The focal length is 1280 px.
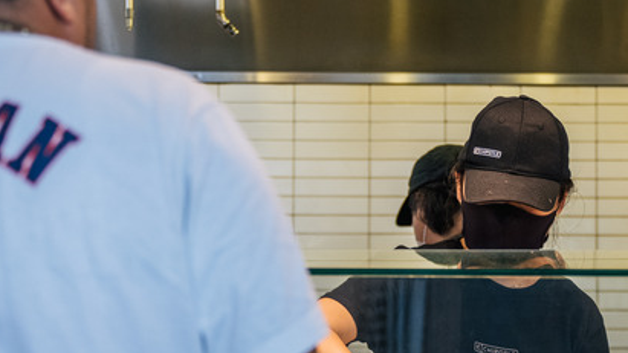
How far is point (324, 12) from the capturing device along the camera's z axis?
4016 mm

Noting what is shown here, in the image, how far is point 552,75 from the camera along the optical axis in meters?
4.47

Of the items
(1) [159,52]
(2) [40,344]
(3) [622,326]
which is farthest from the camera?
(1) [159,52]

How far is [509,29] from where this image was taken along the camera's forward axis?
406 centimetres

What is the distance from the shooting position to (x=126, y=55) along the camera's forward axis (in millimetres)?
4248

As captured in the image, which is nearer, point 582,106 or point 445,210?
point 445,210

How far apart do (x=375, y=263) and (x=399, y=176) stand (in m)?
2.82

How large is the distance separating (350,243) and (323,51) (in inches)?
28.2

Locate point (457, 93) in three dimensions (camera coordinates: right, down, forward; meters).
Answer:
(0.51, -0.29, 4.56)

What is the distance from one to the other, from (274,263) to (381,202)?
361 cm

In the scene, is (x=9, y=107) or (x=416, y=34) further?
(x=416, y=34)

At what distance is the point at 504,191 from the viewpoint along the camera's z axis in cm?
222

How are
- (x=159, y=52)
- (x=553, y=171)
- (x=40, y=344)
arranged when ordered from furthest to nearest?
(x=159, y=52) → (x=553, y=171) → (x=40, y=344)

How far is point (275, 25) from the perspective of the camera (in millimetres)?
4106

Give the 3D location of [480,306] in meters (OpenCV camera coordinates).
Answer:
(0.25, 0.19, 1.90)

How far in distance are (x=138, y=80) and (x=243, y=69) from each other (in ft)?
11.6

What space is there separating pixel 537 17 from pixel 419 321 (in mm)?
2218

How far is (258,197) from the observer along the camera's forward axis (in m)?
0.98

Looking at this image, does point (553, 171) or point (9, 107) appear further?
point (553, 171)

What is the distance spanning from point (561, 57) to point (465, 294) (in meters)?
2.51

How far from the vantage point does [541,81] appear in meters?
4.50

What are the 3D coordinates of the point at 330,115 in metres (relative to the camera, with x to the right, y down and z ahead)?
(0.06, -0.22, 4.60)

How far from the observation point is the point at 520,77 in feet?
14.8
